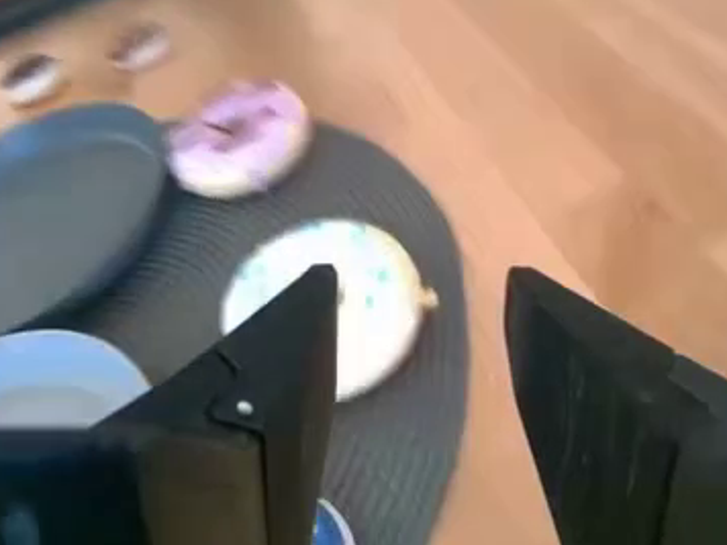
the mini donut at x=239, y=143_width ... 0.08 m.
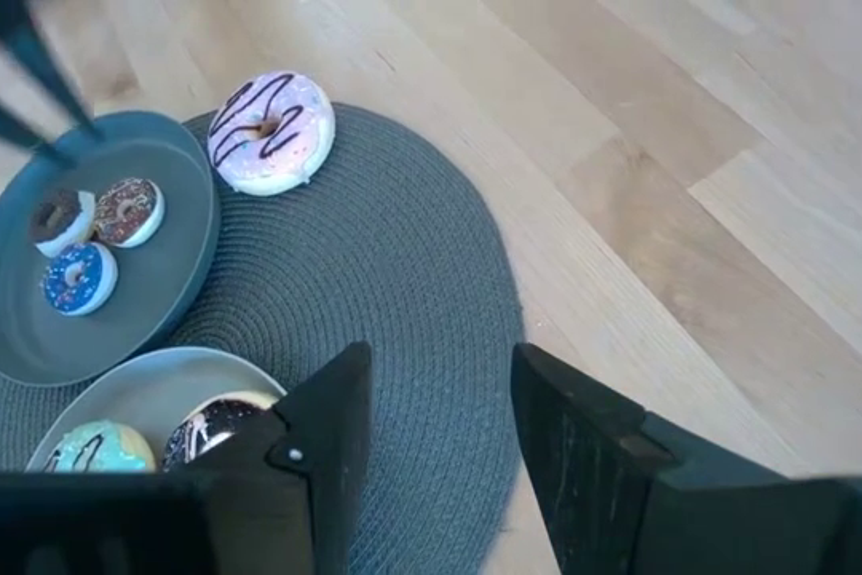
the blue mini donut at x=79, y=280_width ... 0.05 m.
